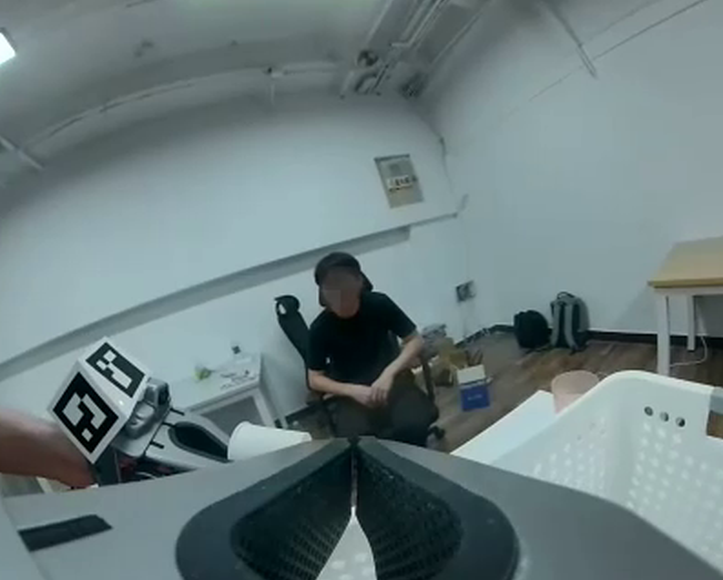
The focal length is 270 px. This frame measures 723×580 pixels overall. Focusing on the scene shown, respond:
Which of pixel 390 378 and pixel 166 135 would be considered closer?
pixel 390 378

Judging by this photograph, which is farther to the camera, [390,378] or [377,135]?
[377,135]

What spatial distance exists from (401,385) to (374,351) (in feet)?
0.691

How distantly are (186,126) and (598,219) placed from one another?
3651 mm

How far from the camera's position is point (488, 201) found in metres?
2.691

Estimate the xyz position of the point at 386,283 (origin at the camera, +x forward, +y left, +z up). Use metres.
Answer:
(2.784, -0.259, 0.066)

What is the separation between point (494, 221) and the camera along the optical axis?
2704mm

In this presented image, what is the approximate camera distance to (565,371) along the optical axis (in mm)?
1786

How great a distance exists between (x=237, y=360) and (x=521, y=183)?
116.78 inches

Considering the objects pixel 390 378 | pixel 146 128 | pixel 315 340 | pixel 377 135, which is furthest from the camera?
pixel 377 135

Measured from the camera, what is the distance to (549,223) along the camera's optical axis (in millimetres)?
2179

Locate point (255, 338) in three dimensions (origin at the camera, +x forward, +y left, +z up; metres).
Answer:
(2.358, 0.950, -0.430)

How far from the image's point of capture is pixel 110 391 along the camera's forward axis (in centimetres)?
16.4

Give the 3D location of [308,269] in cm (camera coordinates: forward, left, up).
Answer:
(254.7, 49.2, 19.8)

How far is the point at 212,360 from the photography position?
2.215 metres

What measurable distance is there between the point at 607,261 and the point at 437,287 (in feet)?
5.391

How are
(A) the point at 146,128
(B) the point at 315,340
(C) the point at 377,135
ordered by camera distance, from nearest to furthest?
(B) the point at 315,340 → (A) the point at 146,128 → (C) the point at 377,135

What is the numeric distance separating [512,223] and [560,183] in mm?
621

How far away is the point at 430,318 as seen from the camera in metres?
2.928

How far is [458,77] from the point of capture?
8.030 feet

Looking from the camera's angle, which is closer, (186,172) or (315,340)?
(315,340)

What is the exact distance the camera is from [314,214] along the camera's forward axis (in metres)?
2.541

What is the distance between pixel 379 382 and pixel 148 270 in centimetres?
218.9
